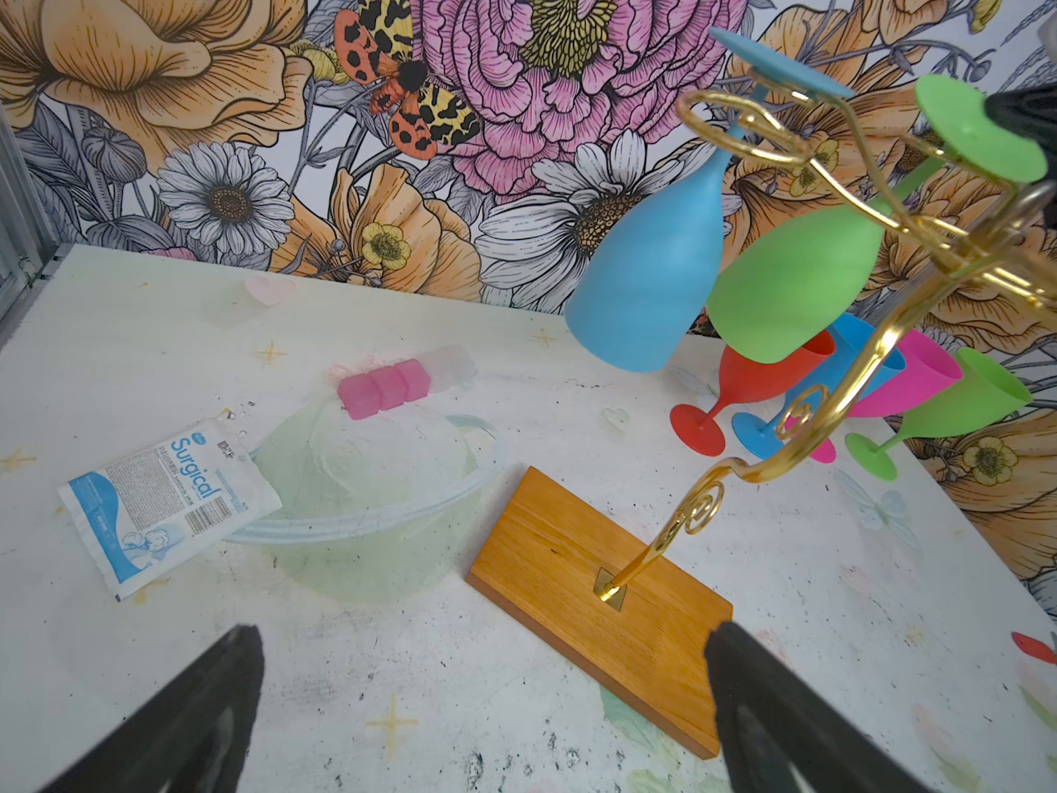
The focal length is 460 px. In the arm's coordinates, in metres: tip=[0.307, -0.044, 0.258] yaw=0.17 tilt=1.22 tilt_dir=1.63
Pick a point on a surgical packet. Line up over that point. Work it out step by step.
Surgical packet: at (152, 507)
Going straight down, the gripper lands at: (366, 772)
Error right in the image ≈ -0.176 m
Error up in the image ≈ 0.137 m
Image right, in the arm's axes = (cos(yaw), sin(yaw)) = (cos(0.17), sin(0.17)) = (0.986, 0.169)
Image up, in the arm's axes = (-sin(yaw), cos(yaw)) = (-0.169, 0.986)
Move = error right × image right + error up × image up = -0.176 × (0.986, 0.169) + 0.137 × (-0.169, 0.986) = (-0.197, 0.105) m
New position = tip + move = (0.307, -0.044) + (-0.197, 0.105) = (0.110, 0.061) m
Distance to move = √((-0.197)² + 0.105²) = 0.223 m
Lined up already (within 0.02 m)? 0.223 ≥ 0.02, so no
